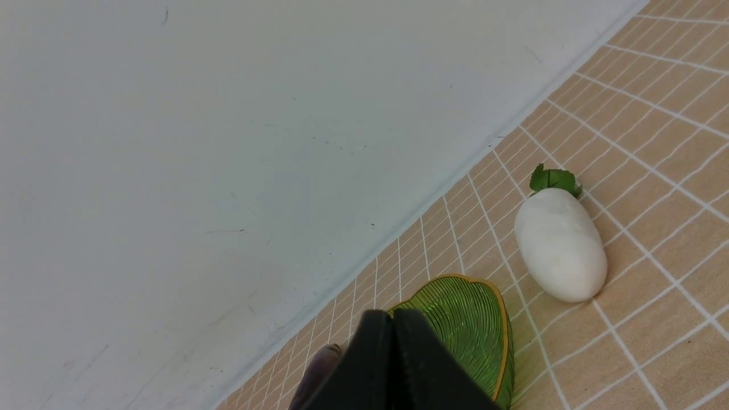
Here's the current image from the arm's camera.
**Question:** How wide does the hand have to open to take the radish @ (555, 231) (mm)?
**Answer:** 55 mm.

